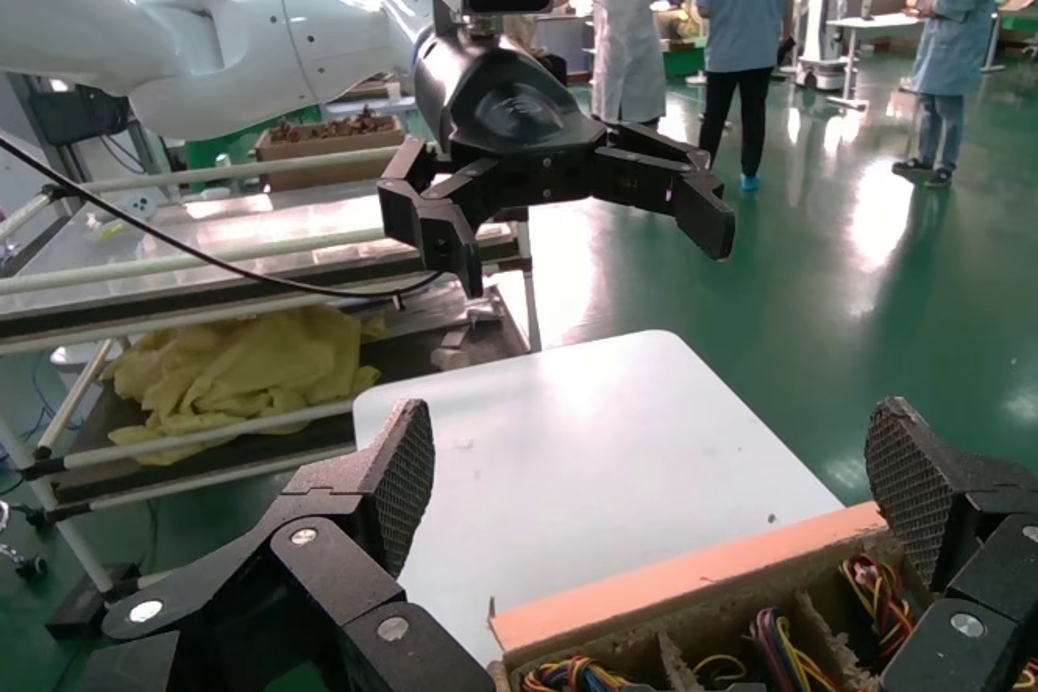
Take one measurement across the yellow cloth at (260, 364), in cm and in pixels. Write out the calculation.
Physical size ≈ 59.5 cm
Edge pixels: (117, 393), (357, 346)
Apparent size = √((357 − 117)² + (393 − 346)²) = 245 px
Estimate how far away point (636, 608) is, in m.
0.418
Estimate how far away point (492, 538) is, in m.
0.844
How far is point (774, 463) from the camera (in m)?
0.949
